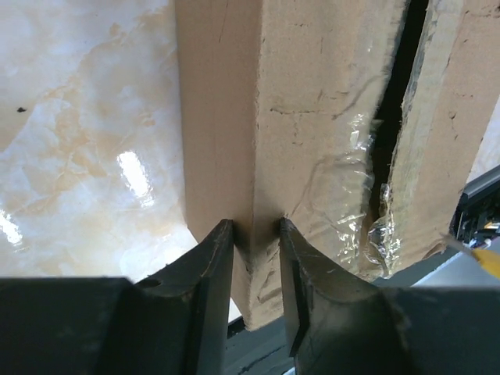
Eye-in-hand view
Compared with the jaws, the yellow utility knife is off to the right.
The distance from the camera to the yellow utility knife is seventeen centimetres.
